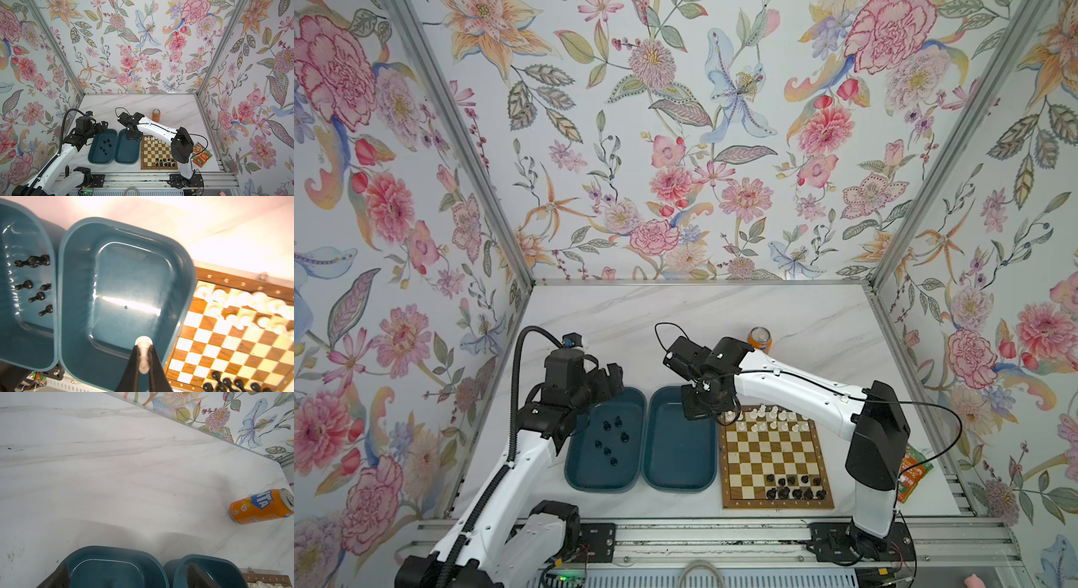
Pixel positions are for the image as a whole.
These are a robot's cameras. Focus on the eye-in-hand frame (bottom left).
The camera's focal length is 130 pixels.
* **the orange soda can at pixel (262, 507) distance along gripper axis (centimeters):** 19.6
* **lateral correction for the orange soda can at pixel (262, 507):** right
